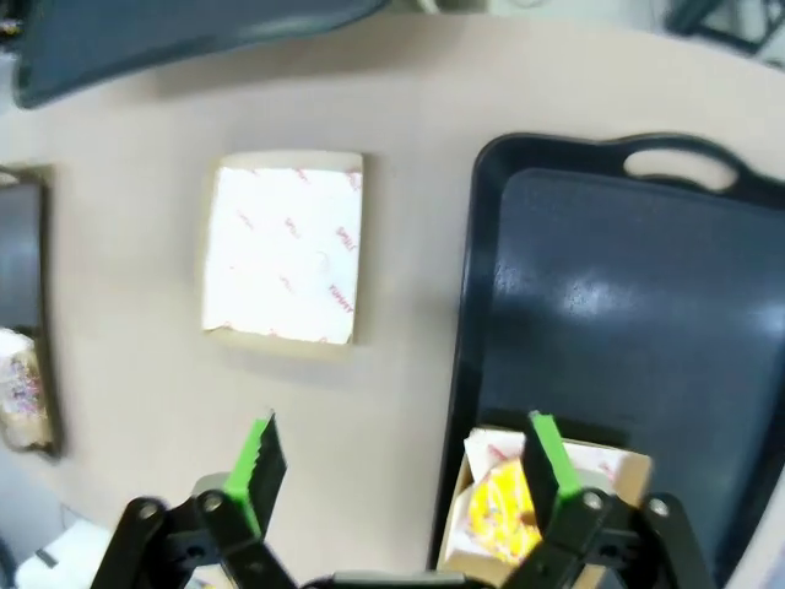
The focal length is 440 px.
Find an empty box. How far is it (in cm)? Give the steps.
Location: (283, 249)
Opposite edges: (273, 352), (285, 150)
Size in the image = √((285 - 273)² + (352 - 150)²) = 202 px
True size ≈ 16.4 cm
Distance from the camera = focal length · true size / size in the image = 440 · 16.4 / 202 = 35.7 cm
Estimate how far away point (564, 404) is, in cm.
29.9
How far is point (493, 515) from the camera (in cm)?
28.9
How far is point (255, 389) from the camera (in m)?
0.368
